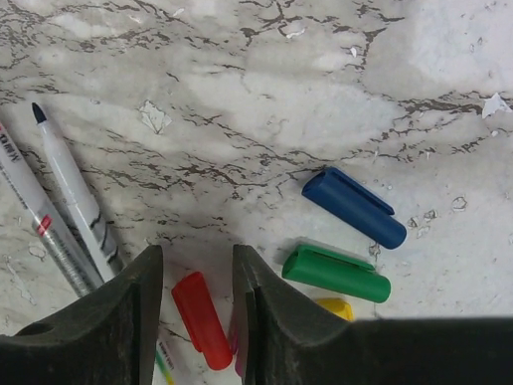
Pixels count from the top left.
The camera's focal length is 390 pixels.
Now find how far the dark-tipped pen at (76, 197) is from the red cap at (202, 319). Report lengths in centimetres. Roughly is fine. 7 centimetres
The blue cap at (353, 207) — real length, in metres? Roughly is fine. 0.04 metres
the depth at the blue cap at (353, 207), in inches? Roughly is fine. 5 inches
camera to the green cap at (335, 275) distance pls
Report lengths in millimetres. 148 millimetres
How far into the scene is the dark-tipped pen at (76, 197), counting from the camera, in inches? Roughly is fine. 5 inches
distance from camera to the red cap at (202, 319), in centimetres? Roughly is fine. 15 centimetres
